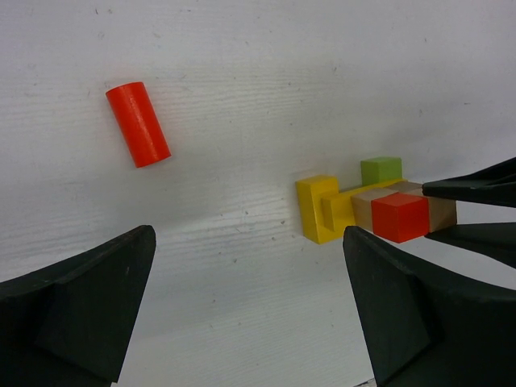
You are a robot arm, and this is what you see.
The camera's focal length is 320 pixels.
Putting the red cylinder at <130, 101> into the spot the red block at <400, 214> currently occupies means moving it which way in the image, left or right?
a: left b: right
b

In a swap of the red cylinder at <130, 101> and the red block at <400, 214>, is the red block at <400, 214>'s trip across the image toward the right or left?
a: left b: right
a

